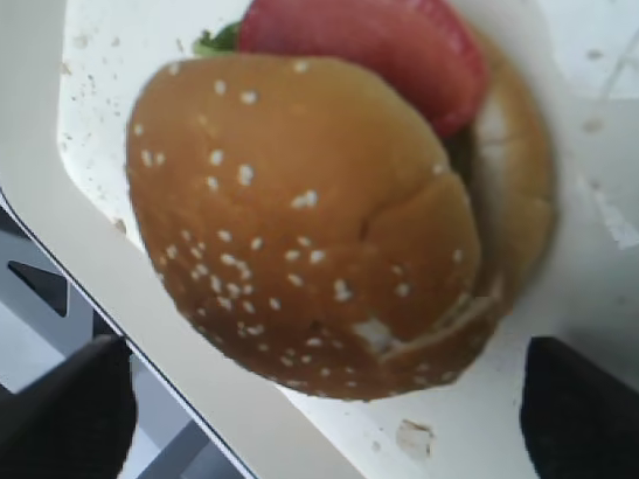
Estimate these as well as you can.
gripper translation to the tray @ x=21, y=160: 12.2 cm to the left, then 1.3 cm up, then 12.5 cm forward
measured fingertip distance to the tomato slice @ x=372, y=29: 7.0 cm
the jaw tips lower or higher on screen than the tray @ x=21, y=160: lower
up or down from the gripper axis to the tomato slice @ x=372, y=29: up
